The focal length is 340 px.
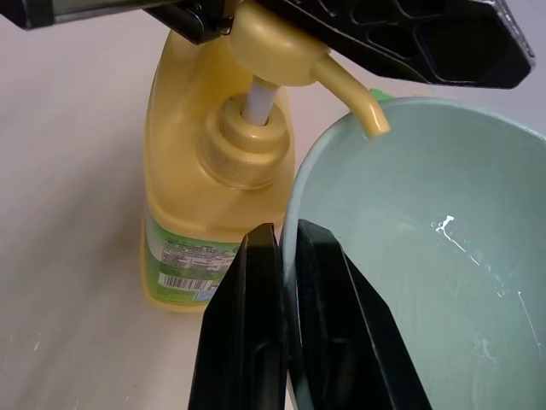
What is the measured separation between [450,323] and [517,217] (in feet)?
0.164

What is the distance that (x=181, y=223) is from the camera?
0.403 ft

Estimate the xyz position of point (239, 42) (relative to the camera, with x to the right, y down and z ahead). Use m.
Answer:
(-0.007, -0.037, 0.076)

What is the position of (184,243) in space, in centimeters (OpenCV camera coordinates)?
(-3.3, 1.5, 13.2)

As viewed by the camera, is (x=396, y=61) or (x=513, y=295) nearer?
(x=396, y=61)

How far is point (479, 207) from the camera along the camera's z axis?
0.132 m

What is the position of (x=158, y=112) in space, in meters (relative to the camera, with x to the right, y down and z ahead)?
(-0.043, -0.036, 0.131)

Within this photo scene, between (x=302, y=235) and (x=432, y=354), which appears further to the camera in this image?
(x=432, y=354)

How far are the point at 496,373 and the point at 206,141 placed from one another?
134 millimetres

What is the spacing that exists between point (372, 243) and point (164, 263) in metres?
0.091

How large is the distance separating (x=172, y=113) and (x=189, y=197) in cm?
3.4

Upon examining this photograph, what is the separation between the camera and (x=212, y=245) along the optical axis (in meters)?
0.133

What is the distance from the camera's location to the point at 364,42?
70 millimetres

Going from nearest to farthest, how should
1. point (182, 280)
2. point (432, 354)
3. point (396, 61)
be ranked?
point (396, 61), point (432, 354), point (182, 280)

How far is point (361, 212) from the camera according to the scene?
0.124 meters

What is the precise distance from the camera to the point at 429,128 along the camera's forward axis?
0.379 ft

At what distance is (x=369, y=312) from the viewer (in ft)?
0.209

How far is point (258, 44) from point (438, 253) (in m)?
0.106

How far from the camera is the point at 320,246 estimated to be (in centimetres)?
7.4

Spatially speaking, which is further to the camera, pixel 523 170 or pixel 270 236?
pixel 523 170

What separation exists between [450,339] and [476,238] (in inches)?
1.64

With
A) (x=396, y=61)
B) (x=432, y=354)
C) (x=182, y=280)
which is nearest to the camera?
(x=396, y=61)

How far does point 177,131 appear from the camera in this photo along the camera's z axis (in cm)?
12.4
